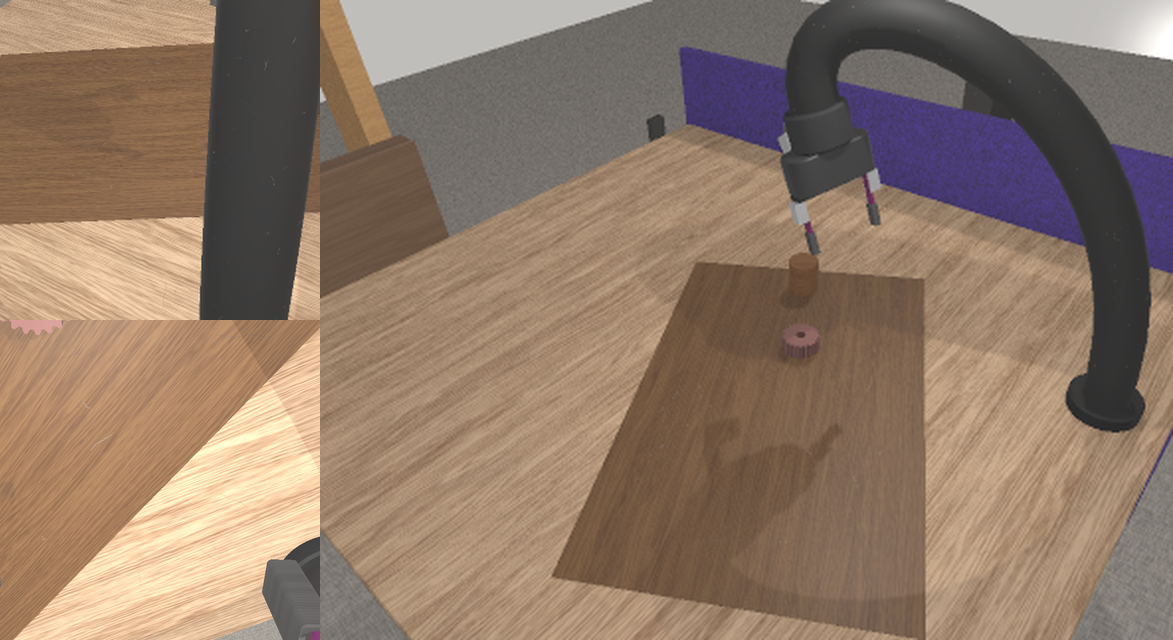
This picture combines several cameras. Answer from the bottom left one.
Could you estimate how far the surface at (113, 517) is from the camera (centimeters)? roughly 37.3cm
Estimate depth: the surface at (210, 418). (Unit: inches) roughly 13.0in
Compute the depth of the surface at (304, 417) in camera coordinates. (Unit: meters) roughly 0.348m
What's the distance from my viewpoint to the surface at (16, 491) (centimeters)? roughly 33.6cm
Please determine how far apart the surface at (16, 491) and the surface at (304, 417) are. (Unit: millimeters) roughly 250mm
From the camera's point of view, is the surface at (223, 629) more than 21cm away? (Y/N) Y
